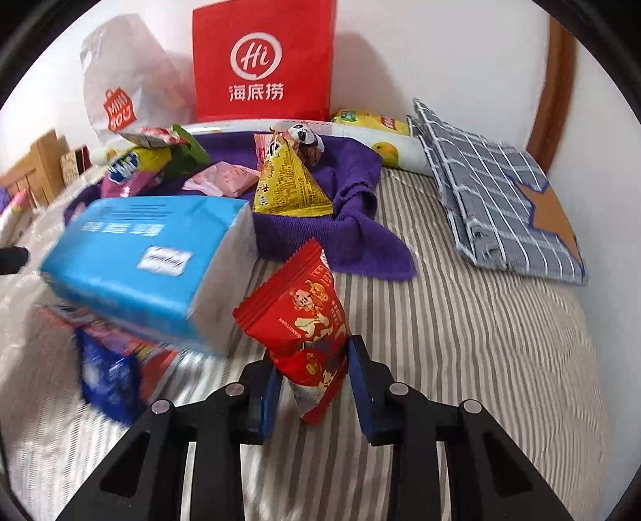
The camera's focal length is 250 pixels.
Relative to the spot at (191, 266), the spot at (340, 269) is further back by 0.081 m.
Comparing the spot at (293, 466) with the spot at (470, 286), the object at greater depth is the spot at (470, 286).
The estimated distance from the spot at (340, 269) to the spot at (191, 266) is 0.109 m.
From the viewpoint of this photo, the spot at (277, 313) is 0.083 m away.
Going straight from the spot at (470, 286) to the spot at (472, 273) covers 0.018 m.
Of the spot at (225, 458) and the spot at (472, 273), the one in front from the camera's view is the spot at (225, 458).
The Euclidean distance from the spot at (293, 466) to the spot at (225, 458) measures 0.067 m.
